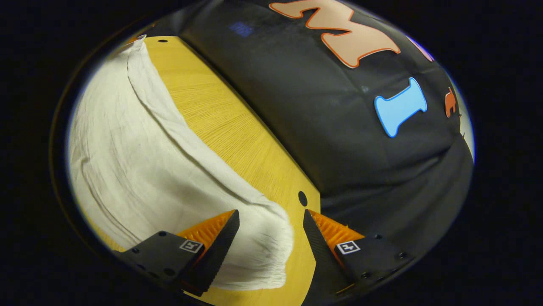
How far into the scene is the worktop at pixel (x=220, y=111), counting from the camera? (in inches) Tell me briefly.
It's roughly 11.8 in from the lens.
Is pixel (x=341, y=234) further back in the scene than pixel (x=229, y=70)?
no
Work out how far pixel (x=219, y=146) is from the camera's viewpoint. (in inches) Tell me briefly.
About 9.6 in from the camera.
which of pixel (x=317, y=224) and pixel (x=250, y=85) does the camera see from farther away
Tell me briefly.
Pixel (x=250, y=85) is deeper.
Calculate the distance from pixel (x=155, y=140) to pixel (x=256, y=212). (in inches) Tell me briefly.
~8.0 in
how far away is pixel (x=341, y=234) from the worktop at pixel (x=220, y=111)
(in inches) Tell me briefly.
That's roughly 13.5 in.
